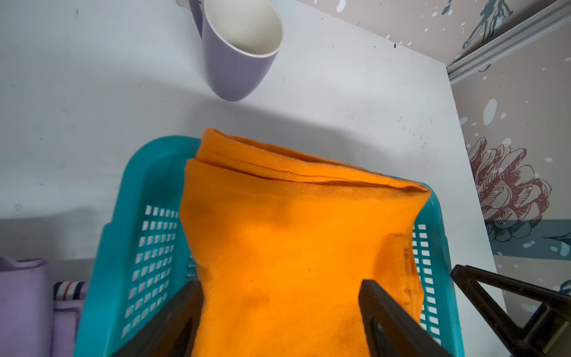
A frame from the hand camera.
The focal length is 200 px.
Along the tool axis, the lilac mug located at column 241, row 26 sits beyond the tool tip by 23.2 centimeters.
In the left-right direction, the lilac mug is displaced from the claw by 5.1 centimeters to the left.
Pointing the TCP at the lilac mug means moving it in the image up.
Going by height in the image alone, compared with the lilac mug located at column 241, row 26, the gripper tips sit lower.
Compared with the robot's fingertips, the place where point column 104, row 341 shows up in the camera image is lower.
